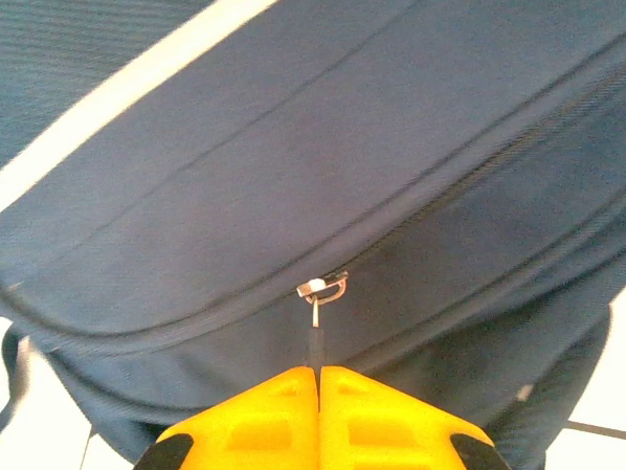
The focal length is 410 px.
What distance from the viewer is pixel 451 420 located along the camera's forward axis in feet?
0.22

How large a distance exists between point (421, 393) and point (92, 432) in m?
0.17

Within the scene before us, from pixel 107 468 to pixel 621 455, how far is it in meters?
0.25

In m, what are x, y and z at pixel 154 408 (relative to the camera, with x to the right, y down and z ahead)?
(-0.070, 0.076, 0.179)

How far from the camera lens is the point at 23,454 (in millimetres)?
208

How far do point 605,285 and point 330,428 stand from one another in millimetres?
169

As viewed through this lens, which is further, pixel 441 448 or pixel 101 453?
pixel 101 453

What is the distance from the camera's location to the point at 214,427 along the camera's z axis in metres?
0.07

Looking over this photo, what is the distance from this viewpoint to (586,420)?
0.644 ft

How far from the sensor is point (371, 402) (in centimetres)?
7.3

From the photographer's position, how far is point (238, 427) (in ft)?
0.23

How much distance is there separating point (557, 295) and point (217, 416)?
16.5 centimetres

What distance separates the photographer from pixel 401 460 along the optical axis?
0.185 ft

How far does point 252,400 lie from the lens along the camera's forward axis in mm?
74

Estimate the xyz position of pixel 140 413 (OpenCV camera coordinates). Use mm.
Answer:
(-75, 78, 179)

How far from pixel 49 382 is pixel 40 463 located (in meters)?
0.04

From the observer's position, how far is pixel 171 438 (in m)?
0.06

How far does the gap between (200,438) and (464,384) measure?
0.482 ft

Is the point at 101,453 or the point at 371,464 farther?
the point at 101,453

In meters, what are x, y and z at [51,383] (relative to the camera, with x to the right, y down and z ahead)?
(-0.139, 0.079, 0.216)
